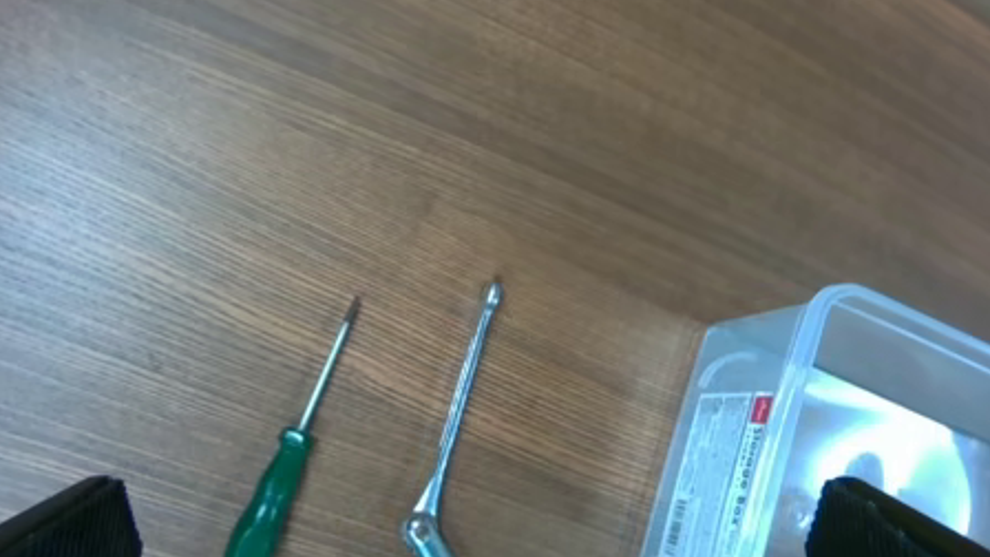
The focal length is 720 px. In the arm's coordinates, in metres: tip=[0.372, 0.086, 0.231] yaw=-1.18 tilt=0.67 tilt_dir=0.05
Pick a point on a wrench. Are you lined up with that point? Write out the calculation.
Wrench: pixel (420, 533)
Spot straight below the gripper: (337, 416)
Gap right in the picture ≈ 0.039 m
Gap up in the picture ≈ -0.053 m
Picture right, in the arm's axes = (cos(yaw), sin(yaw)) = (cos(-1.18), sin(-1.18)) = (0.381, -0.925)
Picture up, in the arm's axes = (-sin(yaw), cos(yaw)) = (0.925, 0.381)
Move = gap right × picture right + gap up × picture up = 0.039 × (0.381, -0.925) + (-0.053) × (0.925, 0.381) = (-0.034, -0.056) m
Goal = tip + move = (0.372, 0.086) + (-0.034, -0.056) = (0.338, 0.030) m
Distance to move = √((-0.034)² + (-0.056)²) = 0.066 m
Lined up (within 0.02 m)? 0.066 ≥ 0.02, so no
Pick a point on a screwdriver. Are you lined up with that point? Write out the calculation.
Screwdriver: pixel (253, 540)
Spot straight below the gripper: (337, 416)
Gap right in the picture ≈ -0.034 m
Gap up in the picture ≈ -0.052 m
Picture right, in the arm's axes = (cos(yaw), sin(yaw)) = (cos(-1.18), sin(-1.18)) = (0.381, -0.925)
Picture up, in the arm's axes = (-sin(yaw), cos(yaw)) = (0.925, 0.381)
Move = gap right × picture right + gap up × picture up = -0.034 × (0.381, -0.925) + (-0.052) × (0.925, 0.381) = (-0.061, 0.012) m
Goal = tip + move = (0.372, 0.086) + (-0.061, 0.012) = (0.311, 0.098) m
Distance to move = √((-0.061)² + 0.012²) = 0.062 m
Lined up (within 0.02 m)? 0.062 ≥ 0.02, so no
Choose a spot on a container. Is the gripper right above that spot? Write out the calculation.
Container: pixel (843, 387)
Spot straight below the gripper: (337, 416)
Gap right in the picture ≈ 0.280 m
Gap up in the picture ≈ 0.015 m
Picture right, in the arm's axes = (cos(yaw), sin(yaw)) = (cos(-1.18), sin(-1.18)) = (0.381, -0.925)
Picture up, in the arm's axes = (-sin(yaw), cos(yaw)) = (0.925, 0.381)
Move = gap right × picture right + gap up × picture up = 0.280 × (0.381, -0.925) + 0.015 × (0.925, 0.381) = (0.121, -0.253) m
Goal = tip + move = (0.372, 0.086) + (0.121, -0.253) = (0.493, -0.167) m
Distance to move = √(0.121² + (-0.253)²) = 0.280 m
Lined up (within 0.02 m)? 0.280 ≥ 0.02, so no
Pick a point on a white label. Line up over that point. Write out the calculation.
White label: pixel (721, 452)
Spot straight below the gripper: (337, 416)
Gap right in the picture ≈ 0.164 m
Gap up in the picture ≈ -0.014 m
Picture right, in the arm's axes = (cos(yaw), sin(yaw)) = (cos(-1.18), sin(-1.18)) = (0.381, -0.925)
Picture up, in the arm's axes = (-sin(yaw), cos(yaw)) = (0.925, 0.381)
Move = gap right × picture right + gap up × picture up = 0.164 × (0.381, -0.925) + (-0.014) × (0.925, 0.381) = (0.050, -0.157) m
Goal = tip + move = (0.372, 0.086) + (0.050, -0.157) = (0.422, -0.071) m
Distance to move = √(0.050² + (-0.157)²) = 0.165 m
Lined up before moving (within 0.02 m)? 0.165 ≥ 0.02, so no
